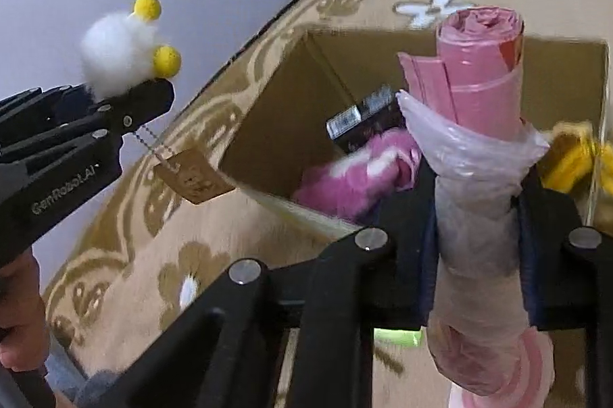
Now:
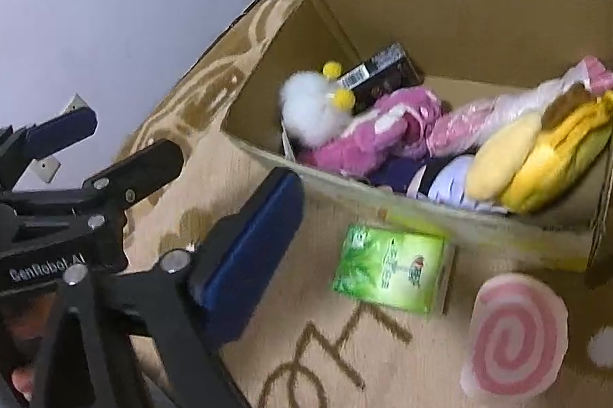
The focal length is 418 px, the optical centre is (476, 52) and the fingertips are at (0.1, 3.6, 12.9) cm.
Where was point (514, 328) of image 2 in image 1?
[501, 360]
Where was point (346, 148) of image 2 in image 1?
[339, 189]
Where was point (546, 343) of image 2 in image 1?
[532, 374]
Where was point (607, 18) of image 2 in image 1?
[589, 62]
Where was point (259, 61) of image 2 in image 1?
[257, 100]
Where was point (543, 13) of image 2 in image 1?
[528, 57]
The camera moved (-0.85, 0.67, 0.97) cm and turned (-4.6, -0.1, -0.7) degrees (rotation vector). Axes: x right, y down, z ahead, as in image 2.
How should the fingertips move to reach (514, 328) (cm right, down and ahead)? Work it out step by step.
Match in image 1: (501, 360)
Lens distortion: too large to triangulate
Depth by eye ≈ 18.8 cm
Right of the camera ≈ 2.1 cm
Down from the camera ≈ 14.8 cm
Offset = (right, down, depth) - fingertips = (2.1, 14.8, 18.8) - (0.1, 3.6, 12.9) = (2.0, 11.2, 5.9) cm
Between the fingers? no
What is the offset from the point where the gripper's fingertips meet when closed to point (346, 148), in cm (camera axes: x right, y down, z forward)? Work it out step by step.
Match in image 1: (339, 189)
Lens distortion: too large to triangulate
Depth by eye ≈ 29.0 cm
Right of the camera ≈ -9.5 cm
Down from the camera ≈ 7.0 cm
Offset = (right, down, depth) - fingertips = (-9.5, 7.0, 29.0) - (0.1, 3.6, 12.9) = (-9.6, 3.4, 16.1) cm
Between the fingers? no
